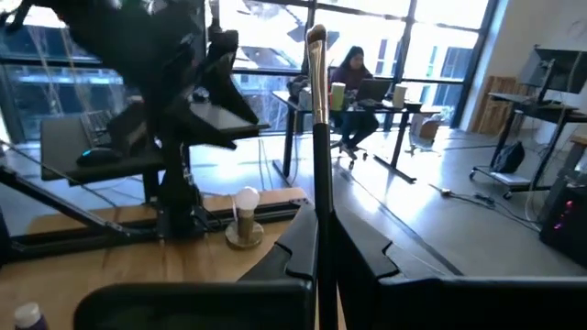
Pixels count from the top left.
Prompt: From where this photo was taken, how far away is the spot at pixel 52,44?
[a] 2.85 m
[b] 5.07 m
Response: a

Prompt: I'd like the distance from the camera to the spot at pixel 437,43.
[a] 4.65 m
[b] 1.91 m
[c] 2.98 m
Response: a

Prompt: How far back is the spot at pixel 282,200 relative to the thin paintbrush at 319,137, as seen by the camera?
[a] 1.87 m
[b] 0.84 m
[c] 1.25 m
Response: b

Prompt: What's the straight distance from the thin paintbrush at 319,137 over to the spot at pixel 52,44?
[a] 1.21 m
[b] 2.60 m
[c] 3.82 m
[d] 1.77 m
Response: c

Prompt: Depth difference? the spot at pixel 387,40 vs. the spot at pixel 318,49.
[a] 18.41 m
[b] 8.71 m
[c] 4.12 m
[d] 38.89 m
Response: c

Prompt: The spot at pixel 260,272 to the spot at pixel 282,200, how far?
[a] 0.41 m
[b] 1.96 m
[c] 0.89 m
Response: c

